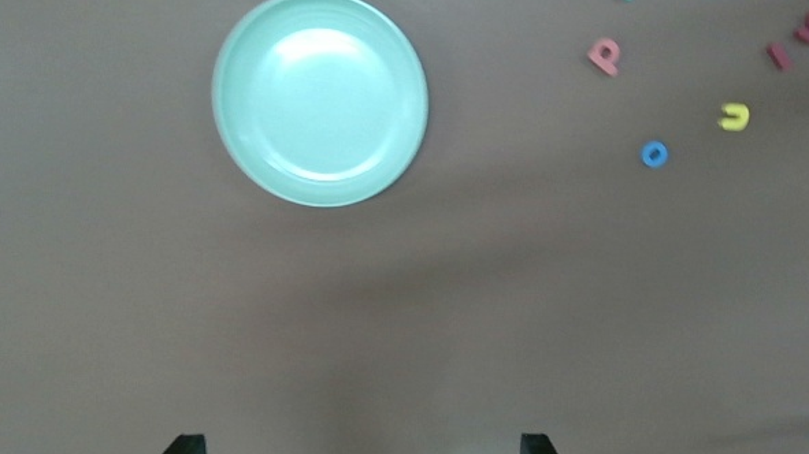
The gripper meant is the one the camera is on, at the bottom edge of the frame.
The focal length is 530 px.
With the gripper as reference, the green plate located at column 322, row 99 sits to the left.
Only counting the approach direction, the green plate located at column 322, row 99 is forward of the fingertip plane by 0.362 metres.
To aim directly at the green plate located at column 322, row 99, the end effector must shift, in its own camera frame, up.
